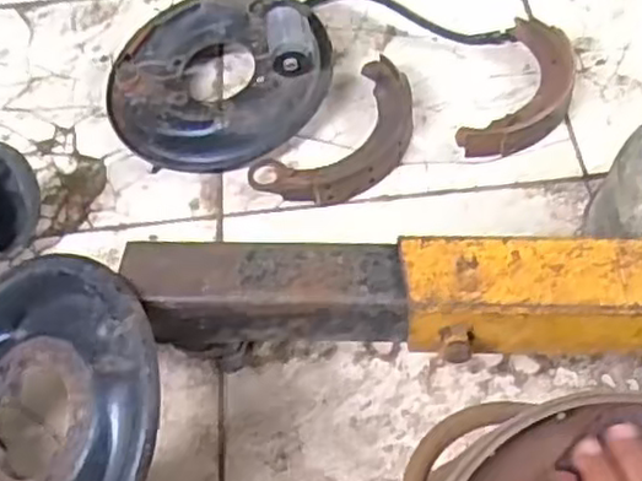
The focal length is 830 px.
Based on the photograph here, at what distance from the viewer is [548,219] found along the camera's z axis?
0.857 meters

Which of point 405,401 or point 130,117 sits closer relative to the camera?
point 405,401

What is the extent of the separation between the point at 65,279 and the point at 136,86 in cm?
36.4

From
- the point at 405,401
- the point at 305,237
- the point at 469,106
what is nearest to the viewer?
the point at 405,401

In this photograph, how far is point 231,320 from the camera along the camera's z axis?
67.1 cm

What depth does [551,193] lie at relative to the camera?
0.883 metres

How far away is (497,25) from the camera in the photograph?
101.6 cm

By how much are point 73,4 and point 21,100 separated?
0.176 metres

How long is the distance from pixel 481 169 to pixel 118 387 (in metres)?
0.470

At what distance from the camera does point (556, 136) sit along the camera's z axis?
3.058ft

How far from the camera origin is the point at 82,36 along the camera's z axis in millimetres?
1087

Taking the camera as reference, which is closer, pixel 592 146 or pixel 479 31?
pixel 592 146

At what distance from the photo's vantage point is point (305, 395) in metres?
0.774

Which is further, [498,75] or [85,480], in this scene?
[498,75]

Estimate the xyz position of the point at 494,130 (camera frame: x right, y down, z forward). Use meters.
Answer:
(0.191, -0.121, 0.904)

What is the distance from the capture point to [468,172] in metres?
0.917

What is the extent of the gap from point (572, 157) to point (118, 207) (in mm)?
506

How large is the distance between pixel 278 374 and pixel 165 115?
35.0cm

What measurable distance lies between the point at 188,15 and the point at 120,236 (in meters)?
0.294

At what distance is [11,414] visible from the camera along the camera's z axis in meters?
0.777

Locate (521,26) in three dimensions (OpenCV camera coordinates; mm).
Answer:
(245, -262, 1002)

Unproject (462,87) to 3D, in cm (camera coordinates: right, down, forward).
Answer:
(17.0, -18.4, 98.7)

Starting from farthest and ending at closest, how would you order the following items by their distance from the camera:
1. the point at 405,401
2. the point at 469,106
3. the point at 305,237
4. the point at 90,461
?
1. the point at 469,106
2. the point at 305,237
3. the point at 405,401
4. the point at 90,461
